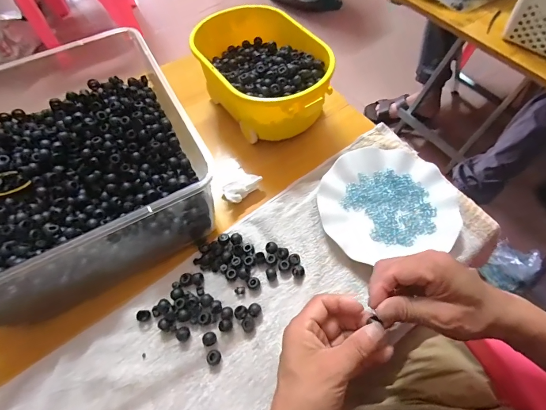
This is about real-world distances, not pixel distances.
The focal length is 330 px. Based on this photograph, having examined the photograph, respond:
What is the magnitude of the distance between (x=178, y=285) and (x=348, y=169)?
0.278 metres

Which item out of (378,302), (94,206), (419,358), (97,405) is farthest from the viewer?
(94,206)

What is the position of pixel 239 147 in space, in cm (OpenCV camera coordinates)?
(-5.3, -9.6, 53.7)

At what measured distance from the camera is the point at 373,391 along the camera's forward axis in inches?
15.08

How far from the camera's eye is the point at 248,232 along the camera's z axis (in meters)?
0.442

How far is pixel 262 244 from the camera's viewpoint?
428 mm

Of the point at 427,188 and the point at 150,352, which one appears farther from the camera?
the point at 427,188

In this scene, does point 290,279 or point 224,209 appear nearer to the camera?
point 290,279

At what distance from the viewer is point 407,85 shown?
63.57 inches

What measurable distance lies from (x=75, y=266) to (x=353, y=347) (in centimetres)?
30.6

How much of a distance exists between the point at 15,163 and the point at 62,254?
0.163 metres

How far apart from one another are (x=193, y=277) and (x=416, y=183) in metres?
0.326

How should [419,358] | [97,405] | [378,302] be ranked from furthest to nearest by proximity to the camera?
[419,358] → [97,405] → [378,302]

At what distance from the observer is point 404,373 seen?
1.269 ft

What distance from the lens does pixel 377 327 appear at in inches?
11.42

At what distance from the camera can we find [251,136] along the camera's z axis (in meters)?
0.505

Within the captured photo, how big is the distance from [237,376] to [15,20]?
172.8 centimetres

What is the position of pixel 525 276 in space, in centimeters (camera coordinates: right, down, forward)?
(60.1, 17.0, 74.6)

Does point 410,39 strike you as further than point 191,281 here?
Yes

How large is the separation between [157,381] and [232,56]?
489 millimetres

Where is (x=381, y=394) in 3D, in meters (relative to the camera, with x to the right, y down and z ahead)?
(0.128, 0.221, 0.379)

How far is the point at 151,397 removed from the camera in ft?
1.170

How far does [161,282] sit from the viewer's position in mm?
407
